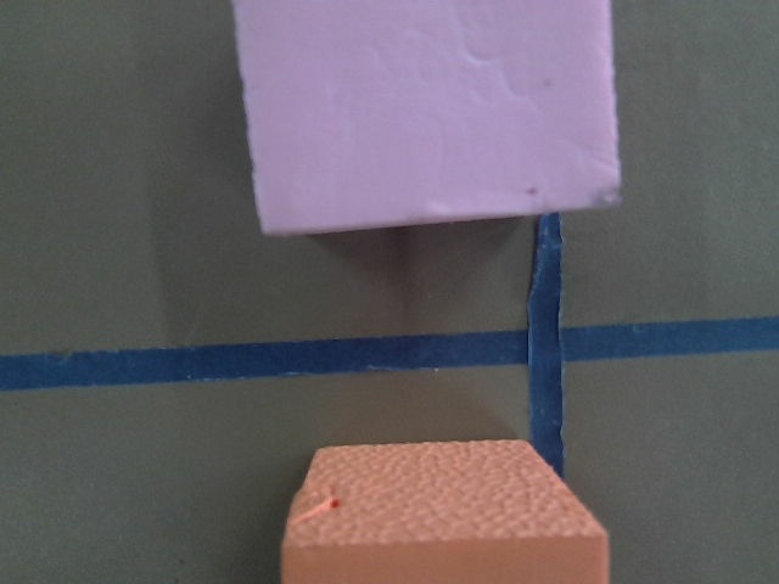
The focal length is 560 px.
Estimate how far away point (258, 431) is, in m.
0.160
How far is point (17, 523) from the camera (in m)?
0.160
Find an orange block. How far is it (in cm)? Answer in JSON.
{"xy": [431, 511], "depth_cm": 11.3}
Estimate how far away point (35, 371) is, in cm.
15.6
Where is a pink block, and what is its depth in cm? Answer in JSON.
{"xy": [398, 112], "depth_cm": 9.5}
